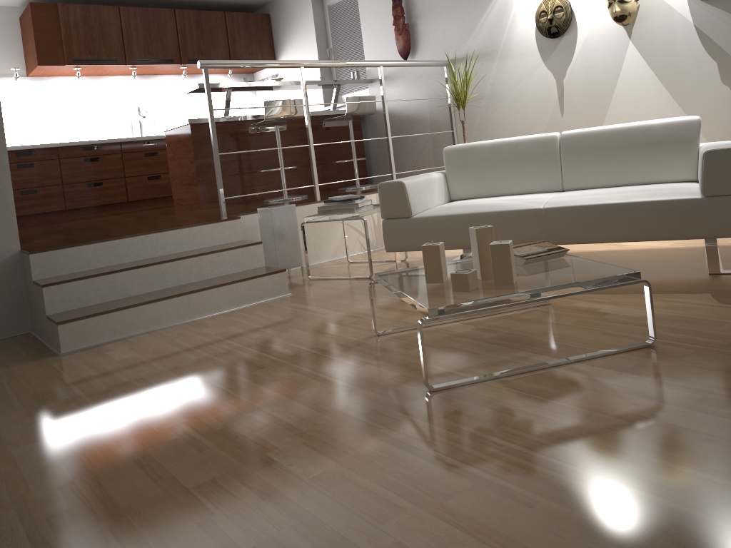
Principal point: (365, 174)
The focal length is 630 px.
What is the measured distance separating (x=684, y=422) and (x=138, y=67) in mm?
6631

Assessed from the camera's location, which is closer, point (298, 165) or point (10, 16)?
point (298, 165)

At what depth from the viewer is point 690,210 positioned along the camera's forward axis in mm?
2755

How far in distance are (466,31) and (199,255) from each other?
3.05 meters

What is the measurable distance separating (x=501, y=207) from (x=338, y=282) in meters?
1.13

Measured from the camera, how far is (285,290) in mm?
3557

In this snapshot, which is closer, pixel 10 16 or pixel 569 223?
pixel 569 223

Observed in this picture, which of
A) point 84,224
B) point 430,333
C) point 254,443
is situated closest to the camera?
point 254,443

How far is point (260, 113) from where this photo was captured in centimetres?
833

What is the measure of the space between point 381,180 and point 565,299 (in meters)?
3.82

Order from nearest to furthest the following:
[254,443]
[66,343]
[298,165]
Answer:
[254,443] → [66,343] → [298,165]

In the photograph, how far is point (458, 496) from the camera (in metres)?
1.30

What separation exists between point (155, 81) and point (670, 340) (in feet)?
22.1

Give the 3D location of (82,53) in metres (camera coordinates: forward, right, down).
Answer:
(6.48, -2.93, -1.25)

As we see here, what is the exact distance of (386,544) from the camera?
1.16 metres

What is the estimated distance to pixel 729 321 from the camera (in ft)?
7.17

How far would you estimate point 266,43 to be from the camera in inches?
307

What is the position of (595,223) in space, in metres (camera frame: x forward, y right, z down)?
(2.94, 1.08, 0.23)

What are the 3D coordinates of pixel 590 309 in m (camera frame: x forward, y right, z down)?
(2.54, 0.92, 0.55)

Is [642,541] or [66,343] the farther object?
[66,343]

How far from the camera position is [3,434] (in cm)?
195

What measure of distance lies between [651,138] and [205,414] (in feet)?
8.83

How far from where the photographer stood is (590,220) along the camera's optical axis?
2953mm
